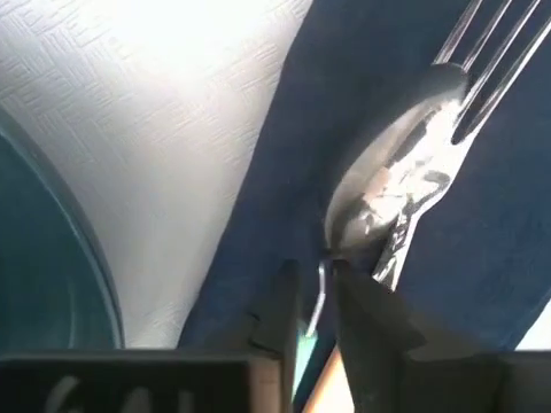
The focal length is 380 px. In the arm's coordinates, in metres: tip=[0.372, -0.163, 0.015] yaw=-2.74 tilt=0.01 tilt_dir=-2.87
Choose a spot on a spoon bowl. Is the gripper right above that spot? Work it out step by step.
Spoon bowl: at (398, 172)
Spot straight below the gripper: (312, 252)
Gap right in the picture ≈ 0.024 m
Gap up in the picture ≈ 0.028 m
Picture right, in the arm's axes = (cos(yaw), sin(yaw)) = (cos(-2.74), sin(-2.74)) = (-0.920, -0.391)
Picture up, in the arm's axes = (-sin(yaw), cos(yaw)) = (0.391, -0.920)
Move = gap right × picture right + gap up × picture up = 0.024 × (-0.920, -0.391) + 0.028 × (0.391, -0.920) = (-0.011, -0.035) m
Target = tip + move = (0.372, -0.163) + (-0.011, -0.035) = (0.361, -0.198) m
Length of the move = √((-0.011)² + (-0.035)²) = 0.037 m
Lined up (within 0.02 m)? 0.037 ≥ 0.02, so no
